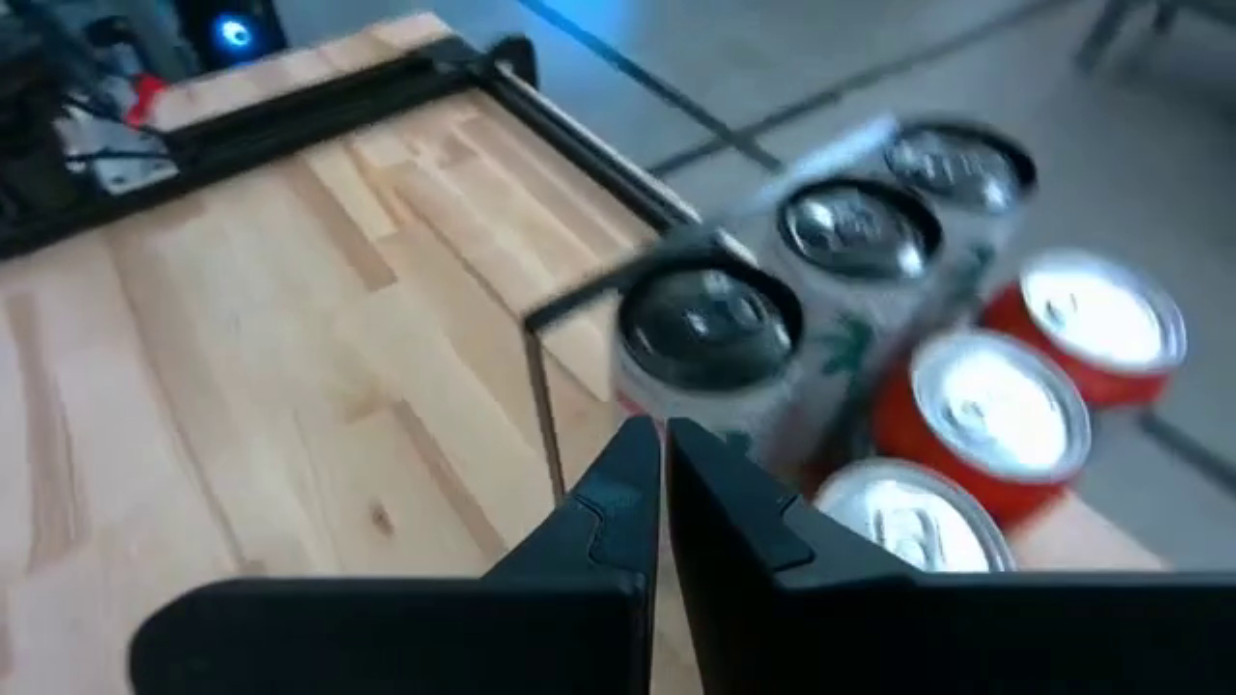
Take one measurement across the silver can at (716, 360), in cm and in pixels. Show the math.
True span ≈ 5.1 cm
Edge pixels: (616, 343), (799, 374)
Apparent span = √((799 − 616)² + (374 − 343)²) = 186 px
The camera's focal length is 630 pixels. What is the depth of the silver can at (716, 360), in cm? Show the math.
Distance = focal length × true span / apparent span = 630 × 5.1 / 186 = 17.3 cm
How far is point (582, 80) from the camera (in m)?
2.155
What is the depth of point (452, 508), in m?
0.352
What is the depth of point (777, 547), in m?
0.063
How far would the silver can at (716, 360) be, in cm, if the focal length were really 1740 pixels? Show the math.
Distance = focal length × true span / apparent span = 1740 × 5.1 / 186 = 47.7 cm
